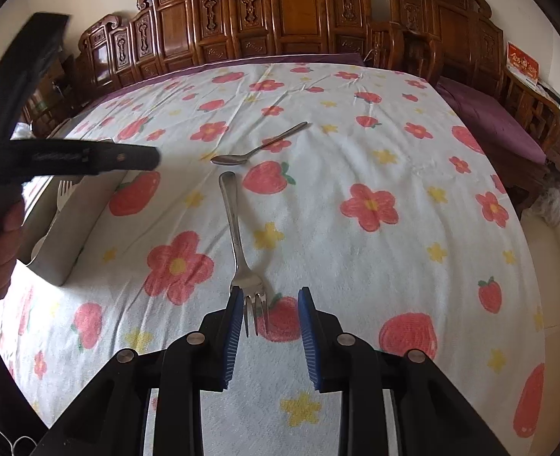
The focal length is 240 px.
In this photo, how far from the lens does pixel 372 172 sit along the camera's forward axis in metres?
0.232

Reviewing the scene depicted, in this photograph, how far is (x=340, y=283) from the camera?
167 mm

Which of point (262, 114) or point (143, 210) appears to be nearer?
point (143, 210)

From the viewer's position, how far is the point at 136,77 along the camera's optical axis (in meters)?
1.098

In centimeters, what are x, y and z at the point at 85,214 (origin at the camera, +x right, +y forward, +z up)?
(-23.3, 21.2, 1.8)

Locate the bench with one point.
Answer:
[491, 115]

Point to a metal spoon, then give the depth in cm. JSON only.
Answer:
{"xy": [260, 147], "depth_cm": 27.0}

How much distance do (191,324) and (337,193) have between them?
170 mm

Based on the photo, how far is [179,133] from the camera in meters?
0.321

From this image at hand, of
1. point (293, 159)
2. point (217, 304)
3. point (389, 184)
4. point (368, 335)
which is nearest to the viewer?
point (368, 335)

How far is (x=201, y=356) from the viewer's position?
6.9 centimetres

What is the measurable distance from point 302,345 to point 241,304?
0.060 meters

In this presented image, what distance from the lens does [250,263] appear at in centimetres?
18.3

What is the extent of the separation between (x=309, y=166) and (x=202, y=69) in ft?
3.458

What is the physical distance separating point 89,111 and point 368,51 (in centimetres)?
125.2

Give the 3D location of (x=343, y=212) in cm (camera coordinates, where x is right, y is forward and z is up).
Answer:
(5.6, 20.4, 1.4)

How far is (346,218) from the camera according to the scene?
0.657ft

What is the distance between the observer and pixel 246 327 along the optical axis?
0.153 metres

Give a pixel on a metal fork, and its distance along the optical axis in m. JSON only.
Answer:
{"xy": [237, 242], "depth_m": 0.195}

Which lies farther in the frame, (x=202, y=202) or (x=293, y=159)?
(x=293, y=159)
